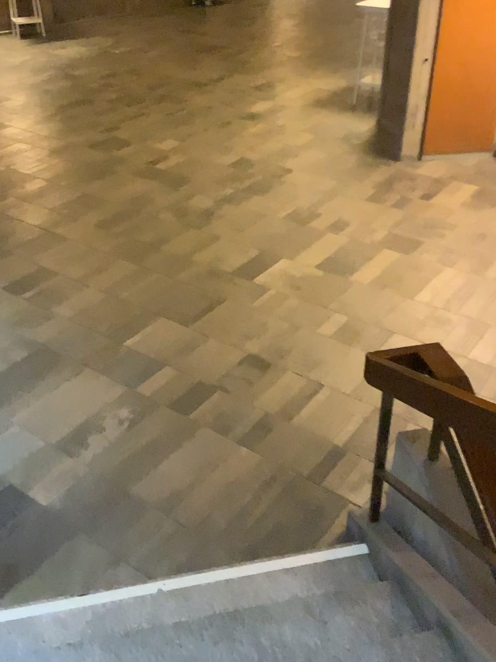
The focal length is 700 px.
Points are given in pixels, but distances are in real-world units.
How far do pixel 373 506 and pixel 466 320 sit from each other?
2180 millimetres

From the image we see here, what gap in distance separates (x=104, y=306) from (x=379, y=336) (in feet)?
6.28

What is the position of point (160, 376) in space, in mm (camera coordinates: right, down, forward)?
(-532, 277, 4288)

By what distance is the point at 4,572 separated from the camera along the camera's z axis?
307cm

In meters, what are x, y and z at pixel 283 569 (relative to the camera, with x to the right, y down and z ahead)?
(0.15, 1.00, 3.00)

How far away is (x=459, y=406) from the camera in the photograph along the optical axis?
213 cm

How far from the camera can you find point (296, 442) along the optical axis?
3.84 meters

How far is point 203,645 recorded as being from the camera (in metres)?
2.52

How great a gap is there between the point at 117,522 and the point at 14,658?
0.89 metres

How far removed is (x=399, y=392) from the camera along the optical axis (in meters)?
2.52

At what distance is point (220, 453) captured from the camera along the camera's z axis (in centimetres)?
377

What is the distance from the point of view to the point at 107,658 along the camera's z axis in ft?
8.12

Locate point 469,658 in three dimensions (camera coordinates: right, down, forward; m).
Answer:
(0.70, 1.04, 2.30)

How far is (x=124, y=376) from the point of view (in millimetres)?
4288

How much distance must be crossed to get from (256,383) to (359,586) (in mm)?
1640

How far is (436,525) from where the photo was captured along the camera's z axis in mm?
2895

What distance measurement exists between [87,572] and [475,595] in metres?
1.58
